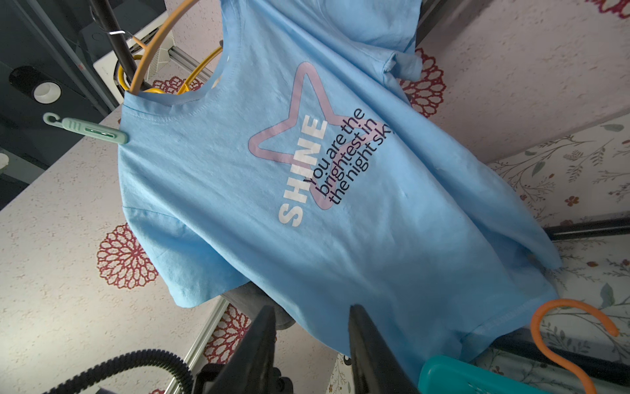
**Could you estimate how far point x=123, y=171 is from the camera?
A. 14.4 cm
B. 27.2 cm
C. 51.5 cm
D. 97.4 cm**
B

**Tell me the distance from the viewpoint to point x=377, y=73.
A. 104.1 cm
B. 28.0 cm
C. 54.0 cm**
B

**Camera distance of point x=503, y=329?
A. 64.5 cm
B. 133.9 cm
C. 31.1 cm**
C

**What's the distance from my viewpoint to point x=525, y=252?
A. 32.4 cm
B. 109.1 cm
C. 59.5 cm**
A

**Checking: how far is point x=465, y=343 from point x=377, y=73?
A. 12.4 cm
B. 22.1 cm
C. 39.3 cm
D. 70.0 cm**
C

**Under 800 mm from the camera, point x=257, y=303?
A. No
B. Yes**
B

